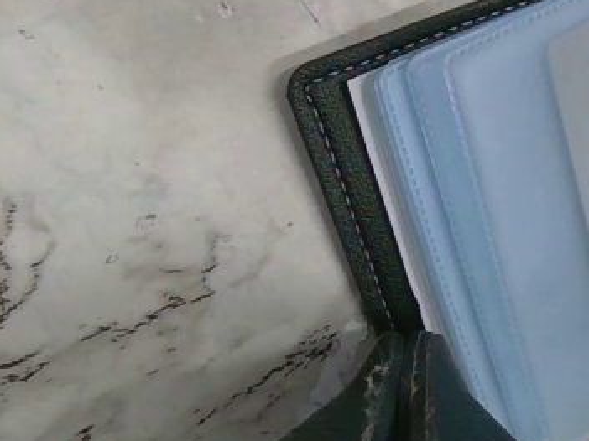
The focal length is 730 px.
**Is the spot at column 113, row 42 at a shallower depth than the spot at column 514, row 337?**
Yes

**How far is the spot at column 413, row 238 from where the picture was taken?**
~14.0 cm

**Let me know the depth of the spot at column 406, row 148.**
~13.5 cm

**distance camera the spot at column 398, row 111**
~13.2 cm

